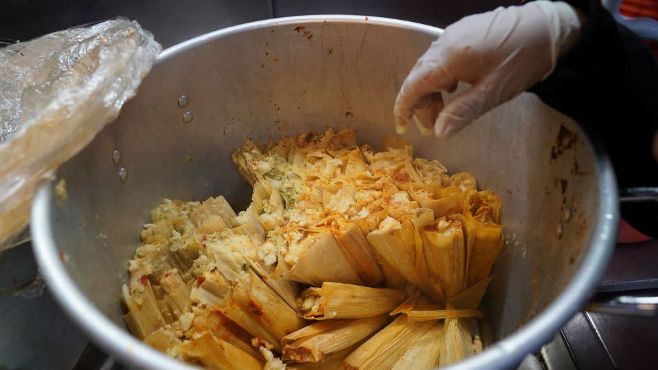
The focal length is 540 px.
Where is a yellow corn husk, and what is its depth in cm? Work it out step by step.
Location: (329, 338)
Opposite edges: (284, 351), (389, 318)
Size in the image = √((389 - 284)² + (351 - 318)²) = 110 px
Real size ≈ 10.0 cm
Distance = focal length · real size / size in the image = 540 · 10.0 / 110 = 49.1 cm
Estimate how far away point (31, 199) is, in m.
0.402
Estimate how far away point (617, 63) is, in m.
0.390
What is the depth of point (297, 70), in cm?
59.5
